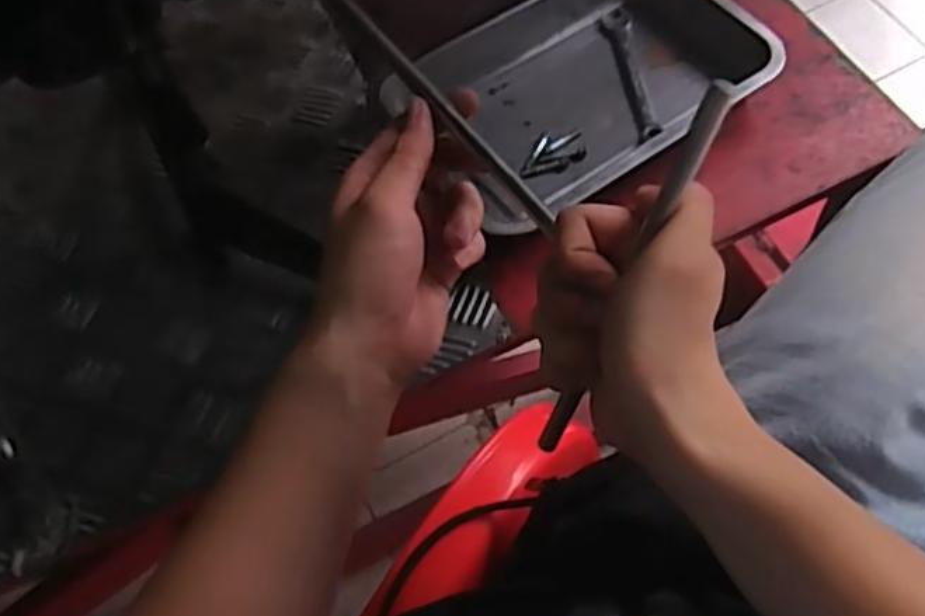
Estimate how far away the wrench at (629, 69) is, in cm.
69.7
